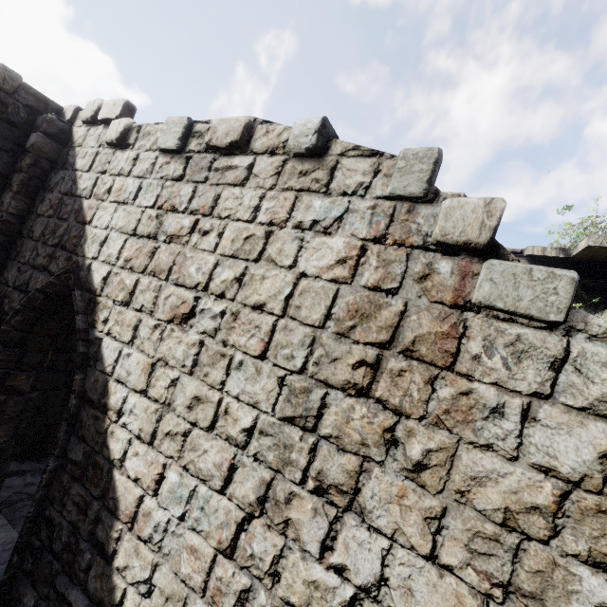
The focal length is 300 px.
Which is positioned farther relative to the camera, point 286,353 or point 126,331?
point 126,331

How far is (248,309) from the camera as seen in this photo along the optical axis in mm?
2941

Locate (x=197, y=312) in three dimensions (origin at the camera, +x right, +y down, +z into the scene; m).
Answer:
(-1.11, 0.09, 3.20)

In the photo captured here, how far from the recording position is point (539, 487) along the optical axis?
6.07 feet

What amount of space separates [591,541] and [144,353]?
154 inches

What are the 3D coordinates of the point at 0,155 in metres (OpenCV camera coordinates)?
(-4.89, -2.40, 4.90)

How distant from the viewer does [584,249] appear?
436cm

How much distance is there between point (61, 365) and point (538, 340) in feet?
27.1

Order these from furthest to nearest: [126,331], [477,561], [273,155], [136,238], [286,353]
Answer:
[136,238] → [126,331] → [273,155] → [286,353] → [477,561]

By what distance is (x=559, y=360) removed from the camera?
6.32 feet

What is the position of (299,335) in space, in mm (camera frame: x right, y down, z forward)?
(-38, 280, 2676)

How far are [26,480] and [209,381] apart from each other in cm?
590

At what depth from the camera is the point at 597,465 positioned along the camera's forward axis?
1.77 meters

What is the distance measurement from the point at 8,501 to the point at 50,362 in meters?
2.46

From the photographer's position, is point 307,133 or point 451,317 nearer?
point 451,317

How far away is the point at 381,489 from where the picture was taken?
2201 mm

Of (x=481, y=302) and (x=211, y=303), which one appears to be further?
(x=211, y=303)

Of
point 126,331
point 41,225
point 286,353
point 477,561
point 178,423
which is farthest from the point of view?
point 41,225

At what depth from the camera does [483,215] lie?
223 centimetres

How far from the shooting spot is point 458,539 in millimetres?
1967

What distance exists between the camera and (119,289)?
148 inches

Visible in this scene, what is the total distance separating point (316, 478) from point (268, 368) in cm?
96

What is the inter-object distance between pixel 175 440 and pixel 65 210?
13.2 feet
